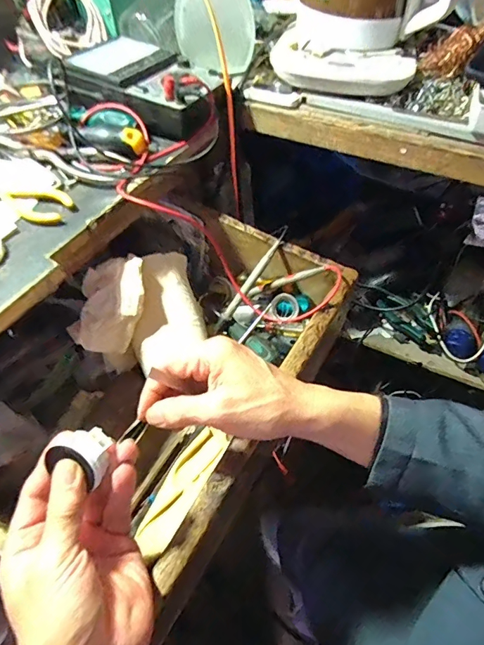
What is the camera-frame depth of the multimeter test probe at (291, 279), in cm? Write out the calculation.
Edges: (249, 290), (326, 270)
Actual size parallel to the image plane ≈ 9.4 cm
Size in pixels = √((326 − 249)² + (290 − 270)²) = 80 px
Focal length ≈ 430 px
Depth = focal length × actual size / size in pixels = 430 × 9.4 / 80 = 50.5 cm
